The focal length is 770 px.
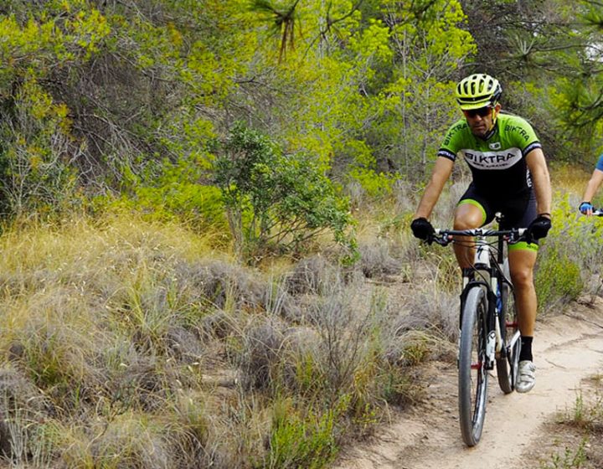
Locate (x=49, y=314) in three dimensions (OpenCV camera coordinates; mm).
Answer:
(-1741, 553, 5348)

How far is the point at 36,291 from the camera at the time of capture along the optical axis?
619cm

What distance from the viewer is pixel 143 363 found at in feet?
16.4

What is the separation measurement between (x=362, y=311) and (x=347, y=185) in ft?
31.2

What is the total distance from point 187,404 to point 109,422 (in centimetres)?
43

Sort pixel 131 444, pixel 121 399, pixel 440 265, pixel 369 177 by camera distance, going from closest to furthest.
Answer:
pixel 131 444 → pixel 121 399 → pixel 440 265 → pixel 369 177

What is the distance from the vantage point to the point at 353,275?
7969 mm

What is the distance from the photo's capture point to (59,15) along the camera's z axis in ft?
28.9

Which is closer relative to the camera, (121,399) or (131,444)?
(131,444)

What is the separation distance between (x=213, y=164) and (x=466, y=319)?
5.37 metres

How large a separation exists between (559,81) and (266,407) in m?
8.37

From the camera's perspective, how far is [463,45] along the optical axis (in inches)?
587

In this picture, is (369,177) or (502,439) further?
(369,177)

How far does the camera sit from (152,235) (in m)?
8.09

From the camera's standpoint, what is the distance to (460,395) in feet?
14.1

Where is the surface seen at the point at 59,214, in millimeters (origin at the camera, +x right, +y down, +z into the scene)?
(-2698, -220, 8633)

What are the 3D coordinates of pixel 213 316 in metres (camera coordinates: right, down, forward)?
(-0.69, 0.64, 6.08)

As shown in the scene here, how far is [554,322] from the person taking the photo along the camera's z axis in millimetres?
7734

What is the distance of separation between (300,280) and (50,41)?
386cm

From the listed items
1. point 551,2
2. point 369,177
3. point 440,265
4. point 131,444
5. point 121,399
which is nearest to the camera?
point 131,444

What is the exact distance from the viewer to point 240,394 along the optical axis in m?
4.76

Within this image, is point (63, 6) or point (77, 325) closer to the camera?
point (77, 325)

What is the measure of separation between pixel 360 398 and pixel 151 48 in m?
6.44
